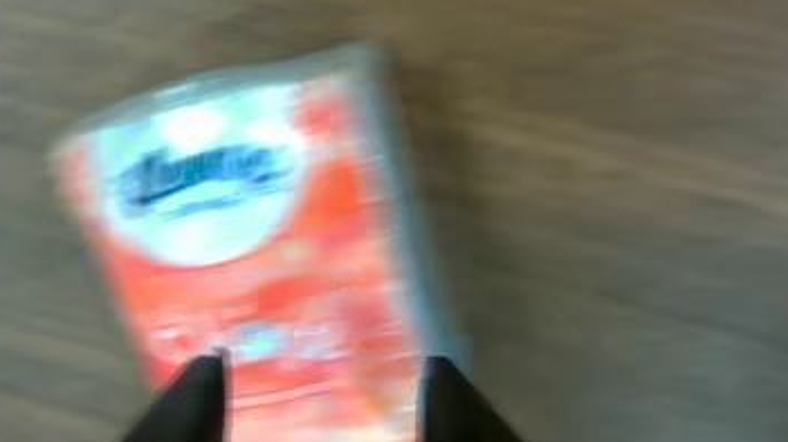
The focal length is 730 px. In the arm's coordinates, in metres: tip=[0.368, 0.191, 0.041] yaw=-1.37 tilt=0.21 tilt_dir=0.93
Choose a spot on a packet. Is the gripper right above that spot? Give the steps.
Packet: pixel (252, 250)
Where the gripper would land: (346, 286)
Offset right in the picture ~ -0.016 m
Offset up in the picture ~ 0.006 m
Picture right, in the arm's axes = (cos(yaw), sin(yaw)) = (cos(-1.37), sin(-1.37)) = (0.199, -0.980)
Picture up, in the arm's axes = (-sin(yaw), cos(yaw)) = (0.980, 0.199)
Move = offset right * picture right + offset up * picture up = -0.016 * (0.199, -0.980) + 0.006 * (0.980, 0.199) = (0.003, 0.017) m
Target = tip + move = (0.368, 0.191) + (0.003, 0.017) = (0.371, 0.208) m
Length of the move = sqrt(0.003**2 + 0.017**2) = 0.017 m
Lined up (within 0.02 m)? 0.017 < 0.02, so yes
